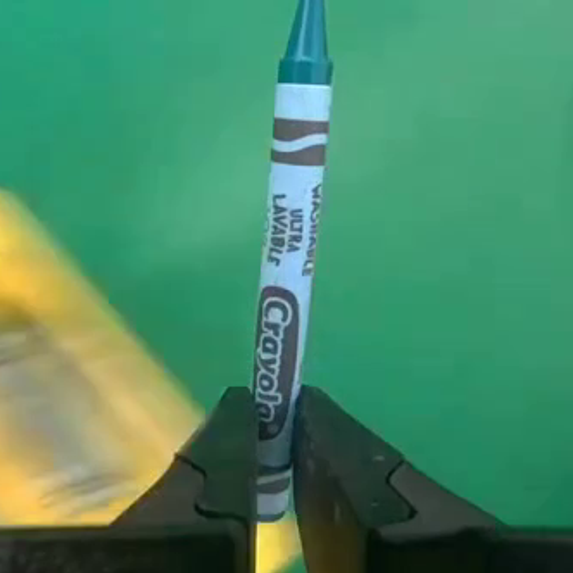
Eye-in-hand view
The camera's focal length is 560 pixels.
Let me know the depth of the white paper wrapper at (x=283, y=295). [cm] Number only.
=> 9.2
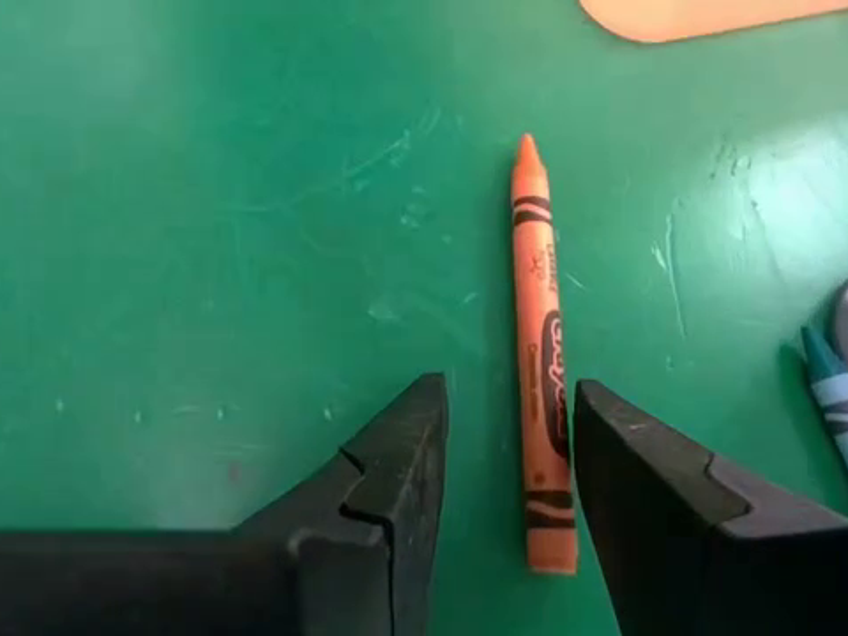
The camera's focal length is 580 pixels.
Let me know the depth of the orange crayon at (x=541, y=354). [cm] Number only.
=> 10.4
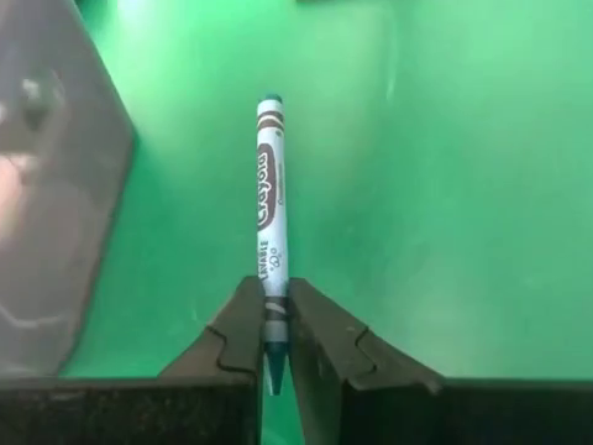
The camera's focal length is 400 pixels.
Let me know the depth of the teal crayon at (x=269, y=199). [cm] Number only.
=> 10.9
